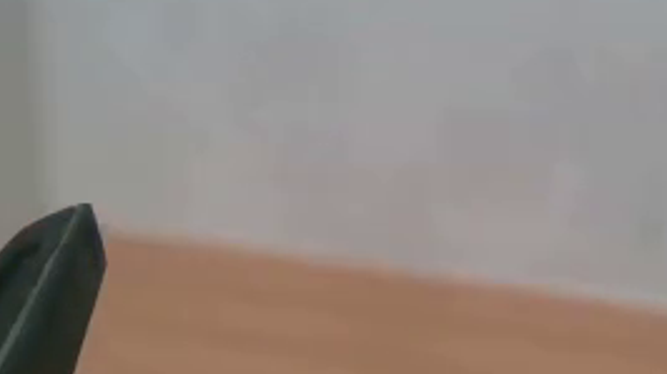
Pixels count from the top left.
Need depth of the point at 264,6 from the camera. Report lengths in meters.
about 1.012 meters
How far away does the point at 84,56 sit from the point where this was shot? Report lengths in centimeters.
about 107.6 centimeters
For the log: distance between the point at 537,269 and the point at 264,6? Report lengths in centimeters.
about 48.6 centimeters
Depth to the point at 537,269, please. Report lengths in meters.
about 1.066 meters
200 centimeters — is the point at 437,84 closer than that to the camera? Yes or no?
yes
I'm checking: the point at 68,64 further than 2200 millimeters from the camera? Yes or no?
no
